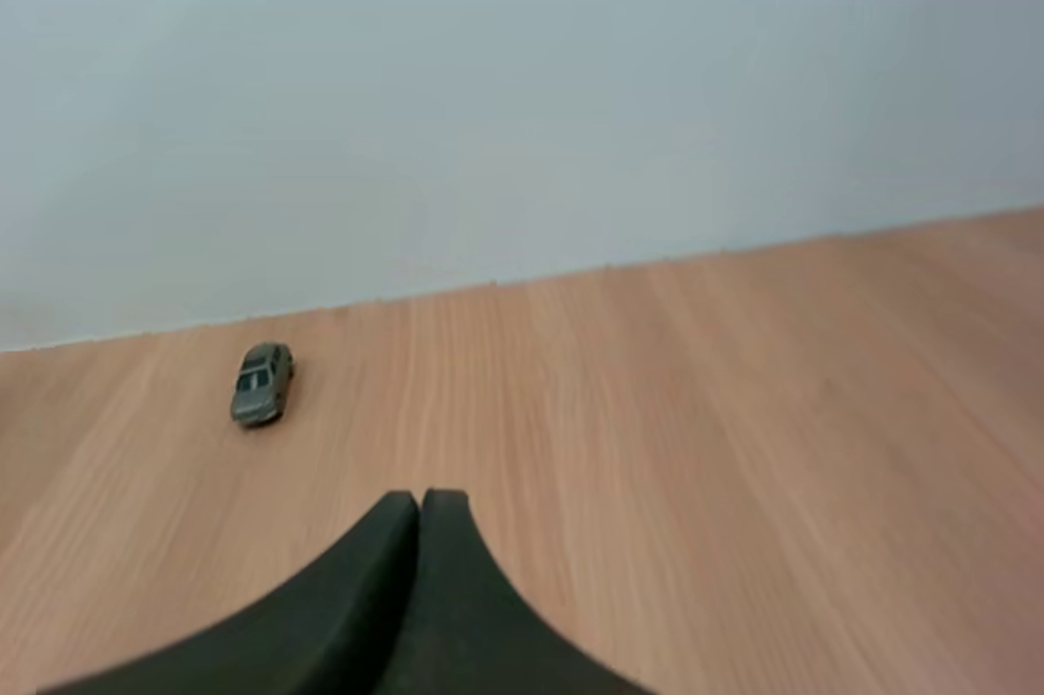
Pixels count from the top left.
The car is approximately three centimetres in width.
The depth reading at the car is forty centimetres.
